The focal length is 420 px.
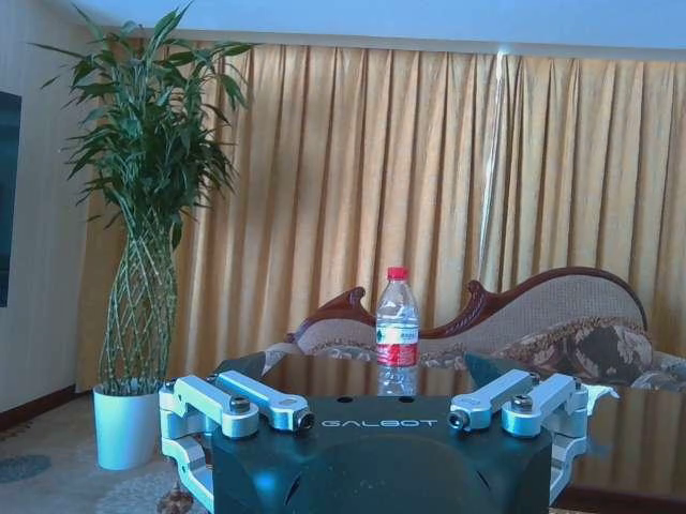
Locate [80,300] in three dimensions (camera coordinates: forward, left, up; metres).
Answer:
(2.695, 1.704, -0.243)

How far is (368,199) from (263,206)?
66.1 centimetres

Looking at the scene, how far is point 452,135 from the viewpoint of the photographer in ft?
8.484

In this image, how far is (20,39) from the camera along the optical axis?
7.088 feet

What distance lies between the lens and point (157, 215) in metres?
1.980

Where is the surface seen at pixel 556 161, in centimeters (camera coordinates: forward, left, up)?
(258.5, -129.8, 62.6)

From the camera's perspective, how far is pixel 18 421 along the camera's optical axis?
227.3cm

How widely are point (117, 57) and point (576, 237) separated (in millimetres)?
3004

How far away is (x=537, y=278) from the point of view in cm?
203.7

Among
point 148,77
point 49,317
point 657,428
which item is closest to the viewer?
point 657,428

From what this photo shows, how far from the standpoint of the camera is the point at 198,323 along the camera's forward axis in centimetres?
264.3

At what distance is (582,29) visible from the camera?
85.20 inches

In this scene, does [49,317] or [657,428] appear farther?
[49,317]

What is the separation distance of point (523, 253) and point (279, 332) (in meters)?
1.588

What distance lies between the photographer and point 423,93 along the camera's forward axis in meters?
2.607

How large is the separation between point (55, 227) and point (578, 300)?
9.385ft

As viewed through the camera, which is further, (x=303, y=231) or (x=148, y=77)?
(x=303, y=231)

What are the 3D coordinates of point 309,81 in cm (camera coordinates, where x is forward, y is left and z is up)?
(265.0, 23.0, 114.0)

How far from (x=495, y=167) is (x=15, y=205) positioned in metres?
2.678

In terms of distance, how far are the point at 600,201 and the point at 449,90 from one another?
1146 mm

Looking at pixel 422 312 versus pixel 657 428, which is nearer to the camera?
pixel 657 428

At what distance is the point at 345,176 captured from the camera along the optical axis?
8.629 ft

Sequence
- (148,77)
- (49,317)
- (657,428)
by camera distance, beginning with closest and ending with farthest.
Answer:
(657,428) < (148,77) < (49,317)
